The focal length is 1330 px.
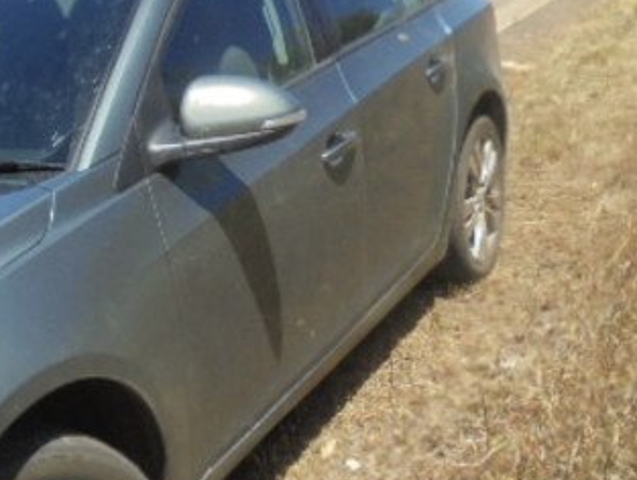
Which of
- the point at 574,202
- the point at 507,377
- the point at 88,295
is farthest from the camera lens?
the point at 574,202

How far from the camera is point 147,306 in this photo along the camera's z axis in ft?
8.91

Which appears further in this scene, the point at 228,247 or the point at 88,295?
the point at 228,247

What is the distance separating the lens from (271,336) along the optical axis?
3.28 m

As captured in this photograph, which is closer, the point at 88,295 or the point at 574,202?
the point at 88,295

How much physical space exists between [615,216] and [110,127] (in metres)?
3.57

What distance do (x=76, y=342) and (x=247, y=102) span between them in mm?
726

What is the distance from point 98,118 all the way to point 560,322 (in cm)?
241

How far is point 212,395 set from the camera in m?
2.99

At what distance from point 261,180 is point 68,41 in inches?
22.8

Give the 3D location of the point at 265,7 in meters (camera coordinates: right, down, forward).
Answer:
(-0.14, -0.64, 3.61)

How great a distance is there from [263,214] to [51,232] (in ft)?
2.57

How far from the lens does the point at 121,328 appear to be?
2.61 meters

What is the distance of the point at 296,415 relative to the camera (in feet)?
13.5

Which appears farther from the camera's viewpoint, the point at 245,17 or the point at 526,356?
the point at 526,356

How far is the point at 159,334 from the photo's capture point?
2.75 metres

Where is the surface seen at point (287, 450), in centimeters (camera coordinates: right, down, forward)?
(-9, 62, 393)

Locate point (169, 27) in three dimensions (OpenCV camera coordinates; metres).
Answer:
(-0.35, -0.50, 3.11)

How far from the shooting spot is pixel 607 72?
361 inches

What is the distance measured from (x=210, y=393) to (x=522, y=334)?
2048 mm

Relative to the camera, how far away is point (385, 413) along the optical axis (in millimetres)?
4164

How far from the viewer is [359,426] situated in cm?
409

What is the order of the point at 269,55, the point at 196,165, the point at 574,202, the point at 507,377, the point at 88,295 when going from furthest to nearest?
the point at 574,202
the point at 507,377
the point at 269,55
the point at 196,165
the point at 88,295
